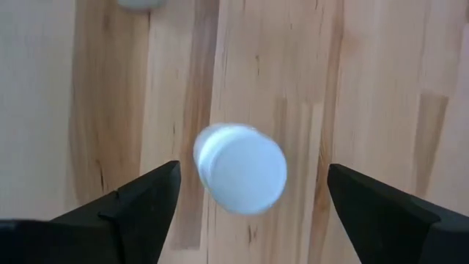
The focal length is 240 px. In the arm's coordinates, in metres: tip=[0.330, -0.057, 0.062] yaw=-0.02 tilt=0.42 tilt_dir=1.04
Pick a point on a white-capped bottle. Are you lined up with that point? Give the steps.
White-capped bottle: at (240, 169)
Going straight down, the gripper lands at: (258, 175)
Offset right in the picture ≈ -0.008 m
Offset up in the picture ≈ 0.004 m
Picture right, in the arm's axes = (cos(yaw), sin(yaw)) = (cos(-0.02), sin(-0.02)) = (1.000, -0.020)
Picture up, in the arm's axes = (-sin(yaw), cos(yaw)) = (0.020, 1.000)
Move = offset right · picture right + offset up · picture up = -0.008 · (1.000, -0.020) + 0.004 · (0.020, 1.000) = (-0.008, 0.004) m
Goal = tip + move = (0.330, -0.057) + (-0.008, 0.004) = (0.322, -0.053) m
Length of the move = √((-0.008)² + 0.004²) = 0.009 m
Lined up (within 0.02 m)? 0.009 < 0.02, so yes
